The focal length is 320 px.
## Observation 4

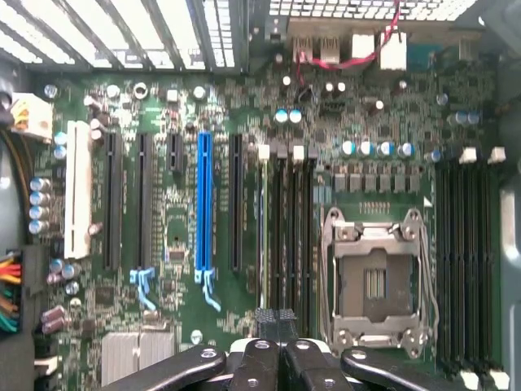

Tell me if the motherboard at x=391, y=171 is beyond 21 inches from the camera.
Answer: Nope.
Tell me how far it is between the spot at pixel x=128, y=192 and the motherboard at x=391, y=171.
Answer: 7.1 inches.
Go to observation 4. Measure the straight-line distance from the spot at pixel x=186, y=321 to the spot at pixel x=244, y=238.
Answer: 2.7 inches.
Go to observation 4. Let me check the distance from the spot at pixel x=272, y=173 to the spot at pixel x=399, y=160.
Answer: 3.6 inches.
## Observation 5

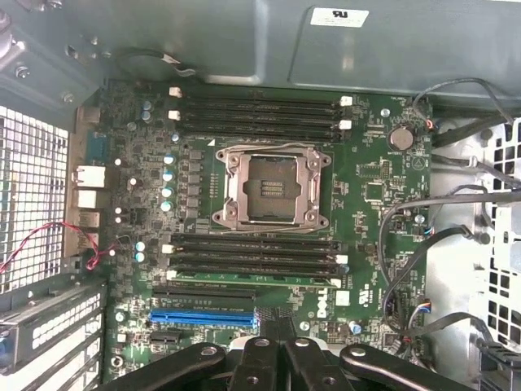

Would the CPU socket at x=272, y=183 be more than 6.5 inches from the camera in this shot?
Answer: Yep.
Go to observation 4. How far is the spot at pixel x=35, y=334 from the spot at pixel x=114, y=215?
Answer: 3.8 inches.
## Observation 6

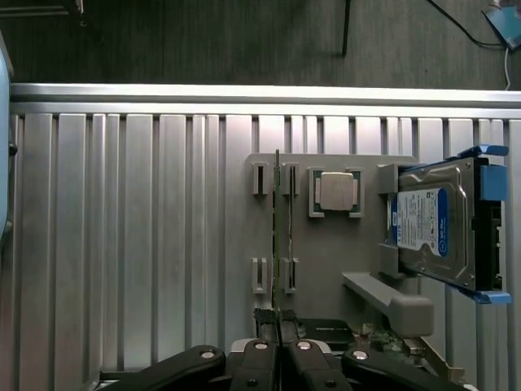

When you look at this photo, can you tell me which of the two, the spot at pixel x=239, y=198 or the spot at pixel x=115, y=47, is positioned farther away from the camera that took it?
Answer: The spot at pixel x=115, y=47.
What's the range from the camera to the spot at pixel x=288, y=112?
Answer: 15.5 inches.
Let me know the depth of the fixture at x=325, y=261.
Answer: 15.0 inches.
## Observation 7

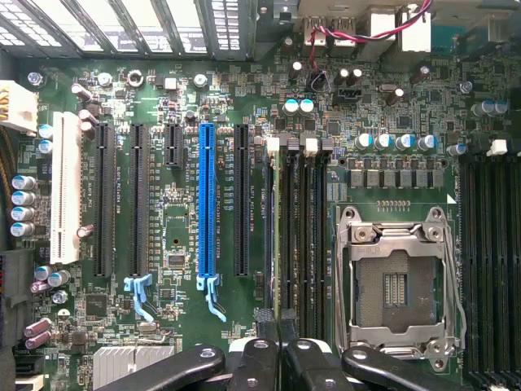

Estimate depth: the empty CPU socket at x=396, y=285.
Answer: 7.8 inches.
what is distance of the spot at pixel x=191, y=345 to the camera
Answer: 7.6 inches.
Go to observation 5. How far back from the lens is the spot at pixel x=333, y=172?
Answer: 11.4 inches.
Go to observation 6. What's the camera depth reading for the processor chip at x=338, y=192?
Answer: 14.5 inches.
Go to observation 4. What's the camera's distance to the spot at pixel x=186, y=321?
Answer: 8.5 inches.
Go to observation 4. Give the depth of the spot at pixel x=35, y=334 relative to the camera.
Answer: 8.3 inches.
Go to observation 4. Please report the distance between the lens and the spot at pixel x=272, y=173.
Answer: 8.6 inches.
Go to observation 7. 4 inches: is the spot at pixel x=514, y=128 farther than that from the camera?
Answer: Yep.
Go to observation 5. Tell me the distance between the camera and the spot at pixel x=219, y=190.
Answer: 11.4 inches.
